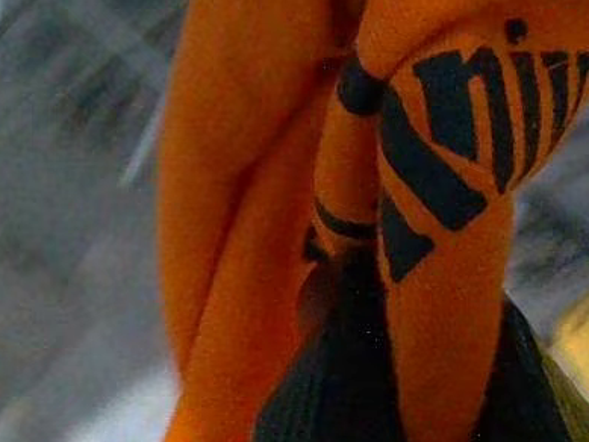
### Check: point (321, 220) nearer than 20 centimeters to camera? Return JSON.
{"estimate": true}

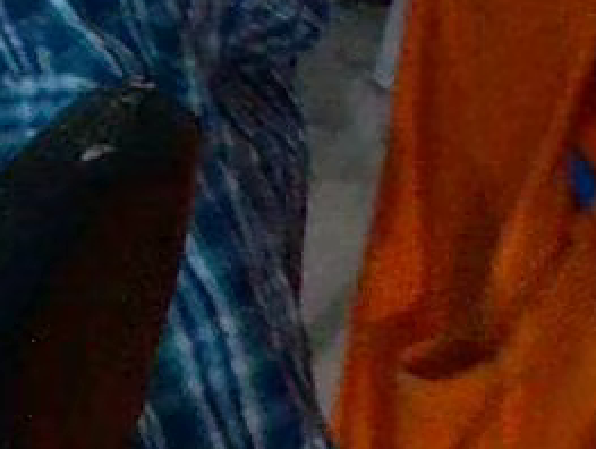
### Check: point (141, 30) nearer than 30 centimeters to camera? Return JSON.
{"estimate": true}

